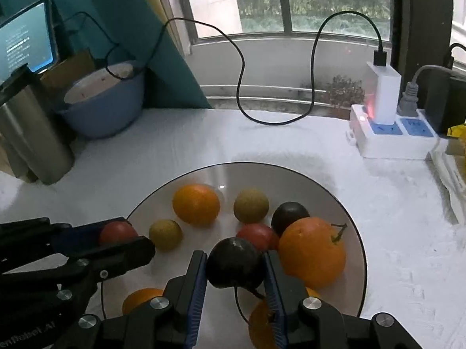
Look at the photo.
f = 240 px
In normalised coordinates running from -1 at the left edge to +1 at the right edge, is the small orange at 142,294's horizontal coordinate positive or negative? Negative.
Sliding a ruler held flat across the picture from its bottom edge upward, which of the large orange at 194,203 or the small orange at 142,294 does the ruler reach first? The small orange.
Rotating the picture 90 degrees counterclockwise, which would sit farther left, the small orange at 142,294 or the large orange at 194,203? The large orange.
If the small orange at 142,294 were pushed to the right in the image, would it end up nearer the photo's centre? Yes.
